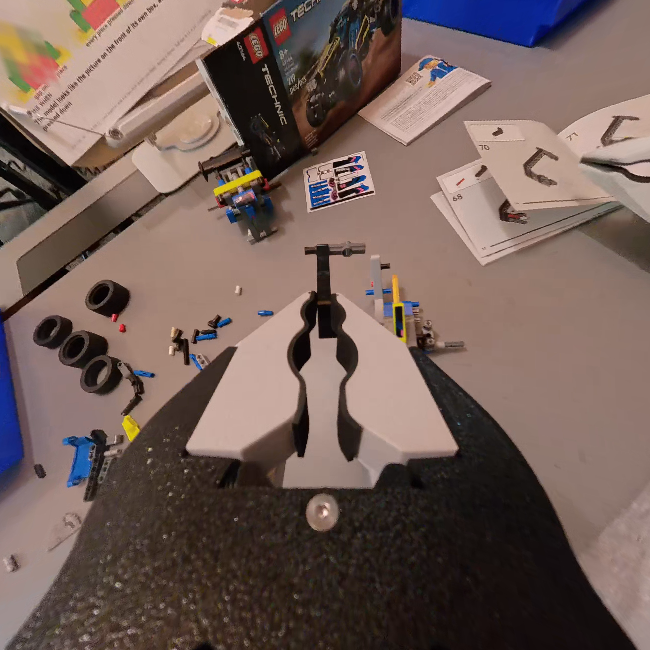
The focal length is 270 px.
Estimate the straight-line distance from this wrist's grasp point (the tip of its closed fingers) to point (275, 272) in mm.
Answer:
181

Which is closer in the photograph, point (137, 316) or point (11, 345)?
point (137, 316)

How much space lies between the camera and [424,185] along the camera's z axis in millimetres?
314

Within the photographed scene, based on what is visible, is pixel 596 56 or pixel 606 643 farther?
pixel 596 56

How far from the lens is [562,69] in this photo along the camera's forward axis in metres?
0.329

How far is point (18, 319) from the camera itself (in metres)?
0.392

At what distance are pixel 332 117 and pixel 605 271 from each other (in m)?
0.352

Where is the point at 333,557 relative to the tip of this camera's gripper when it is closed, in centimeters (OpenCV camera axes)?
(0.1, 5.2, -10.8)

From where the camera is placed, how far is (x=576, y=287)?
9.24 inches

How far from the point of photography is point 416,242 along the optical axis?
0.948ft

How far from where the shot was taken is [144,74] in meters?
0.304

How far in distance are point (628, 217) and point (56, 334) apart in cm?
63.1

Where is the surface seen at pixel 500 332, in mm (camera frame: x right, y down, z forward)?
(152, 6, 236)

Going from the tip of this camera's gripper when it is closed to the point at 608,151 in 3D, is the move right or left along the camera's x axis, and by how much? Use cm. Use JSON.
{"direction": "right", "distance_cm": 20.1}

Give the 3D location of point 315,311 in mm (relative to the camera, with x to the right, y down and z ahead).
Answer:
(-4, -6, 131)

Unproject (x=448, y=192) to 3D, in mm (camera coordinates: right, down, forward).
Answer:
(130, -139, 287)

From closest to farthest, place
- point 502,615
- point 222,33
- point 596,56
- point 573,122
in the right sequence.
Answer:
point 502,615, point 222,33, point 573,122, point 596,56

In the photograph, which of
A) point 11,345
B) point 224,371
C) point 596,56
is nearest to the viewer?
point 224,371

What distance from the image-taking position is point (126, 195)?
0.445 metres

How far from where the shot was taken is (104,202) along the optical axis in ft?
1.485

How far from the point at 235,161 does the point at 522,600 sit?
0.370 m

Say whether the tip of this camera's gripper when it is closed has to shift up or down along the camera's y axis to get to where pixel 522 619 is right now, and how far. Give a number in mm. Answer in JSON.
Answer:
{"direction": "down", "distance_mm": 56}

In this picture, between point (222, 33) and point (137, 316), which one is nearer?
point (222, 33)

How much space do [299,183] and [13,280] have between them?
47.7 centimetres

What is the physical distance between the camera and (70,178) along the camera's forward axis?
642 mm

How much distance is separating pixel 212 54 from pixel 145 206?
25.8 centimetres

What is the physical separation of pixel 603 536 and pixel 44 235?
0.761 metres
